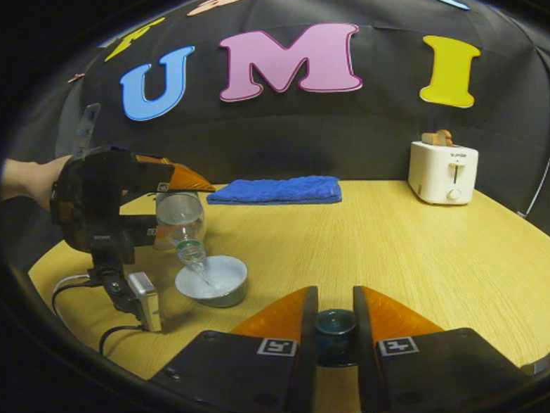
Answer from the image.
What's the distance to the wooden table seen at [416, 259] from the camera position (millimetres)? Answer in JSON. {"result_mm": 266}
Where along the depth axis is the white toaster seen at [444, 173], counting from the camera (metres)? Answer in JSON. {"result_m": 0.374}
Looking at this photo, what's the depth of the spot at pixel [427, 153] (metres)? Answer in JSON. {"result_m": 0.401}
